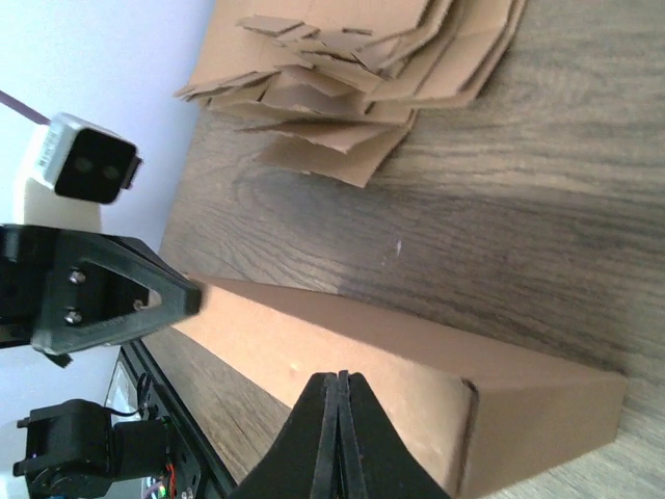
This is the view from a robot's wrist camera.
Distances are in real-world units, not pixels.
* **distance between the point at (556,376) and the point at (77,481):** 46.0cm
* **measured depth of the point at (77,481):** 39.9cm
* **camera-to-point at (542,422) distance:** 12.0cm
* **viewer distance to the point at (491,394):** 9.9cm
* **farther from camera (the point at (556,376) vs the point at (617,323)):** the point at (617,323)
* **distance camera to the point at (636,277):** 18.6cm
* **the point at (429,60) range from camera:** 28.5cm
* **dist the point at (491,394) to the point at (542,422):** 3.5cm
